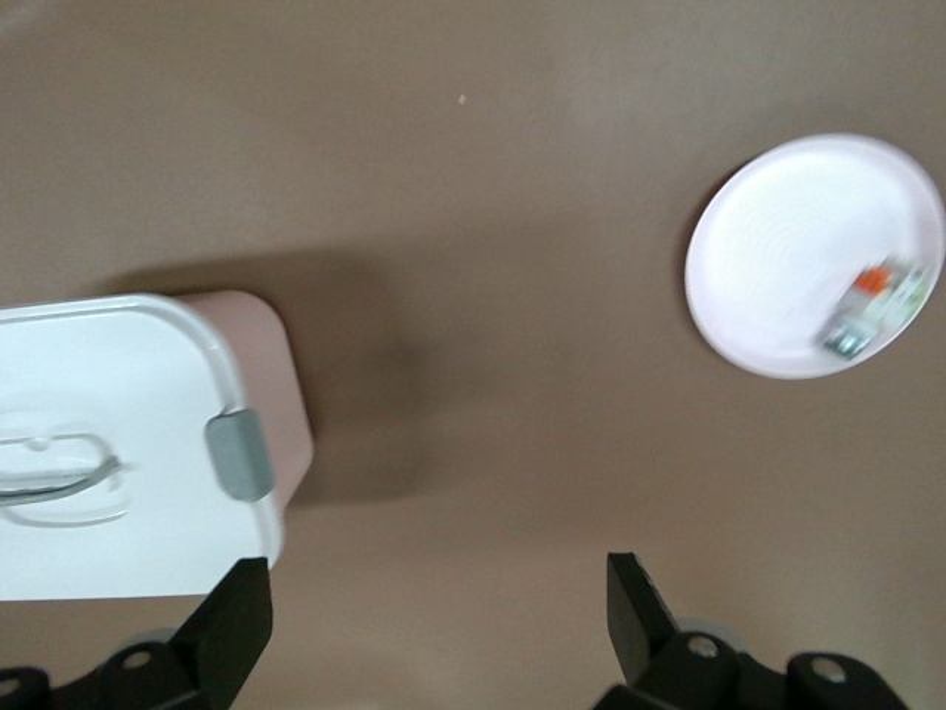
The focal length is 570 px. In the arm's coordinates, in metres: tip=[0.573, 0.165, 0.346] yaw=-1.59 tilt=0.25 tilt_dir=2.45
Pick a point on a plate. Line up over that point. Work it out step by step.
Plate: pixel (829, 206)
Going straight down, the gripper lands at: (521, 303)
Error right in the picture ≈ 0.236 m
Error up in the picture ≈ 0.082 m
Picture right, in the arm's axes = (cos(yaw), sin(yaw)) = (cos(-1.59), sin(-1.59)) = (-0.019, -1.000)
Picture up, in the arm's axes = (-sin(yaw), cos(yaw)) = (1.000, -0.019)
Move = error right × picture right + error up × picture up = 0.236 × (-0.019, -1.000) + 0.082 × (1.000, -0.019) = (0.078, -0.238) m
New position = tip + move = (0.573, 0.165) + (0.078, -0.238) = (0.651, -0.073) m
Length of the move = √(0.078² + (-0.238)²) = 0.250 m
Lined up before moving (within 0.02 m)? 0.250 ≥ 0.02, so no
